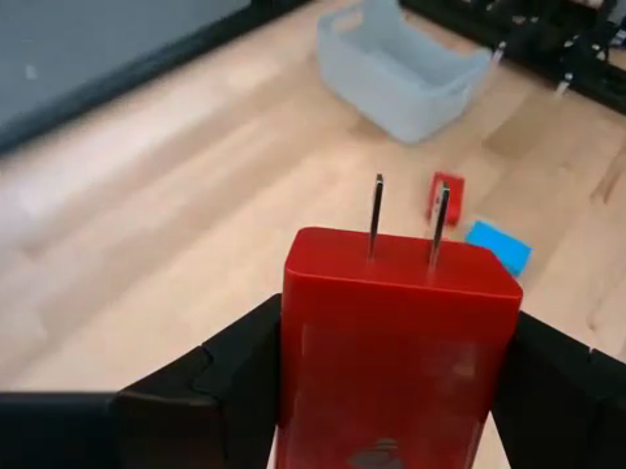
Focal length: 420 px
Q: Estimate depth: the point at <382, 345>. Answer in a sentence.
A: In camera coordinates, the point at <382, 345> has a depth of 3.1 inches.
Q: Out of the point at <446, 57> and the point at <48, 189>, which is closer in? Answer in a sentence.
A: Of the point at <446, 57> and the point at <48, 189>, the one in front from the camera's view is the point at <48, 189>.
Q: The point at <318, 407> and the point at <575, 147>: which one is nearer to the camera? Answer in a sentence.
A: Between the point at <318, 407> and the point at <575, 147>, the one that comes first in depth is the point at <318, 407>.
